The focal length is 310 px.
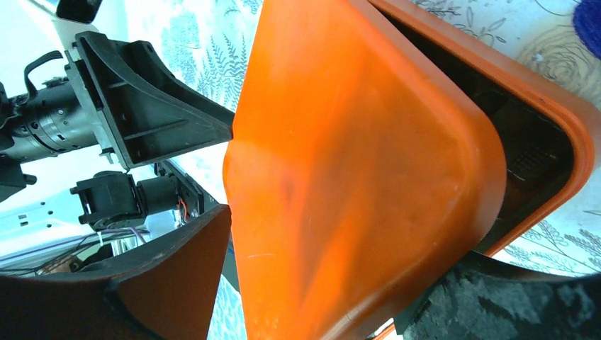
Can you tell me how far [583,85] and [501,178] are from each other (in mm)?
105

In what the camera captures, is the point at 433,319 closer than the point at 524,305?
No

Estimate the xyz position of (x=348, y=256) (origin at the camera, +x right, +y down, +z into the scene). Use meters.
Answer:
(0.016, 0.029, 0.107)

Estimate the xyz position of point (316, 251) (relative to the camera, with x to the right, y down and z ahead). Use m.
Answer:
(0.005, 0.032, 0.127)

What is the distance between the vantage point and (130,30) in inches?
23.94

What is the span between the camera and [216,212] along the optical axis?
0.133 metres

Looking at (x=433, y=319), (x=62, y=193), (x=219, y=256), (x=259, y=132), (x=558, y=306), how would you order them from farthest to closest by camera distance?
(x=62, y=193) > (x=259, y=132) > (x=219, y=256) > (x=433, y=319) > (x=558, y=306)

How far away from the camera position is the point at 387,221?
0.305 feet

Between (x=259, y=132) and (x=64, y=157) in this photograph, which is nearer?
(x=259, y=132)

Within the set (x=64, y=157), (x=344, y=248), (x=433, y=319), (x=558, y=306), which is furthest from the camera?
(x=64, y=157)

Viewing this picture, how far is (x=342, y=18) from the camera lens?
12.1 cm

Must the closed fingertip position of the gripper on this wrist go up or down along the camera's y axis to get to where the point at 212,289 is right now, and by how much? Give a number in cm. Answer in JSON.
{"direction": "down", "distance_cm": 2.9}

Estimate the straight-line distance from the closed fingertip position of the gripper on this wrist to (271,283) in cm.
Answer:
4.6

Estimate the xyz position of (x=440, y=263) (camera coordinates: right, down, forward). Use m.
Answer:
(0.035, 0.023, 0.078)

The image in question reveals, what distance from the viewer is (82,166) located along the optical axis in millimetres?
708

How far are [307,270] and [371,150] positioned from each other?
61 millimetres

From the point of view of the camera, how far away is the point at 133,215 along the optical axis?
481 millimetres

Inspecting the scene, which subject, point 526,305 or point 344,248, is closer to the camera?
point 526,305

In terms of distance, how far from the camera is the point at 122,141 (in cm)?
23.0

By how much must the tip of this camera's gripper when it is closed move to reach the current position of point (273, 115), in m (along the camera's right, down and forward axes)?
(-0.017, -0.052, 0.032)

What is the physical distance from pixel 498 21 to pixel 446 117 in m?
0.117

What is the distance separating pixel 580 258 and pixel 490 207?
0.393 ft

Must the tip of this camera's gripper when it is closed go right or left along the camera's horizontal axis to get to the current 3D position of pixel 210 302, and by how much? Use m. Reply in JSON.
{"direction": "left", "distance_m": 0.036}

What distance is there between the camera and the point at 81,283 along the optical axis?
5.2 cm

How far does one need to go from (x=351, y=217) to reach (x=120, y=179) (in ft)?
1.571

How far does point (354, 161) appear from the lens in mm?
110

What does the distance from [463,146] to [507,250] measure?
135 mm
